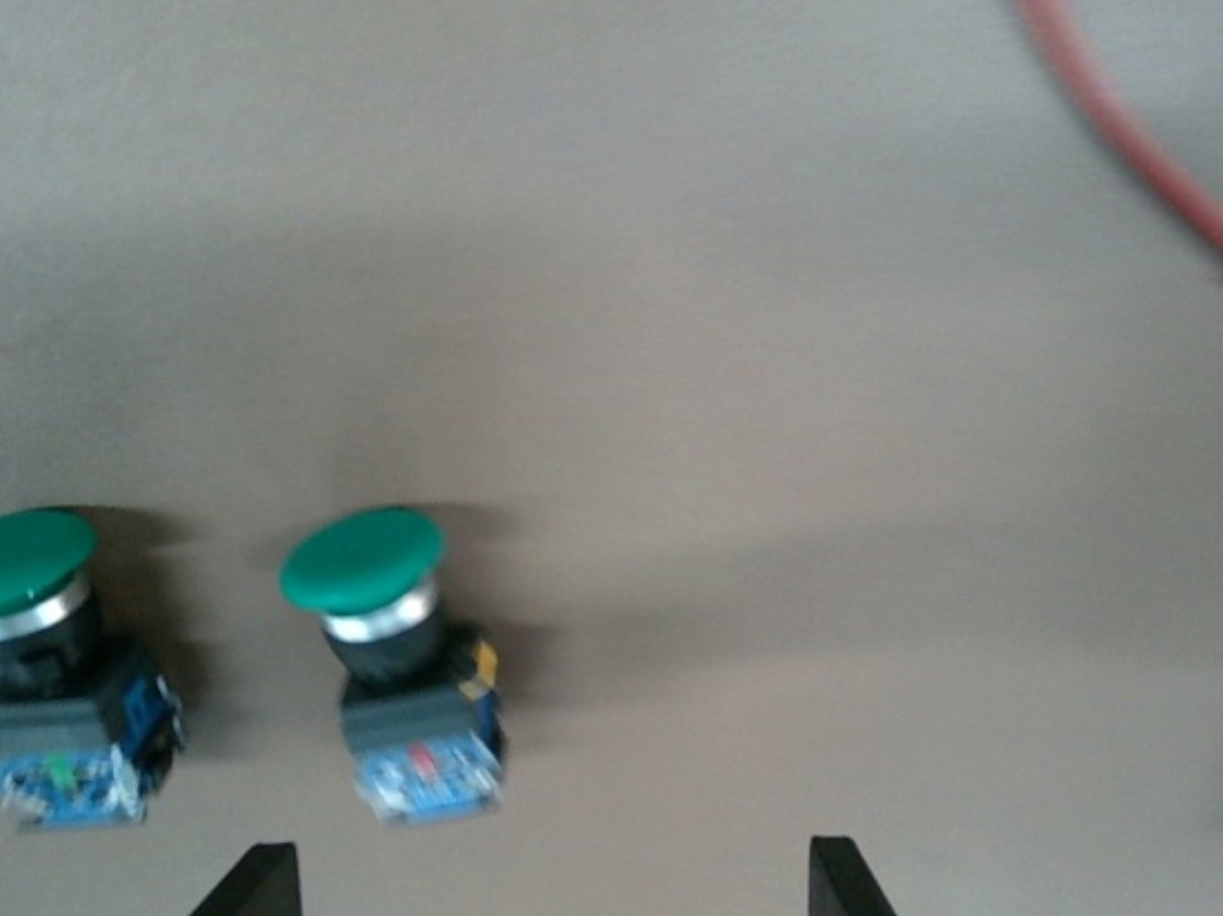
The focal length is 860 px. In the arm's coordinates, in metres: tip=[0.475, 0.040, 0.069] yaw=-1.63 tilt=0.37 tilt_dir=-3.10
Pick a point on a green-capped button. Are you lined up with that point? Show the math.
Green-capped button: pixel (356, 565)
Spot straight below the gripper: (563, 627)
Error right in the picture ≈ -0.046 m
Error up in the picture ≈ 0.034 m
Picture right, in the arm's axes = (cos(yaw), sin(yaw)) = (cos(-1.63), sin(-1.63)) = (-0.059, -0.998)
Picture up, in the arm's axes = (-sin(yaw), cos(yaw)) = (0.998, -0.059)
Move = error right · picture right + error up · picture up = -0.046 · (-0.059, -0.998) + 0.034 · (0.998, -0.059) = (0.037, 0.044) m
Goal = tip + move = (0.475, 0.040) + (0.037, 0.044) = (0.512, 0.084) m
Distance to move = √(0.037² + 0.044²) = 0.057 m
Lined up (within 0.02 m)? 0.057 ≥ 0.02, so no
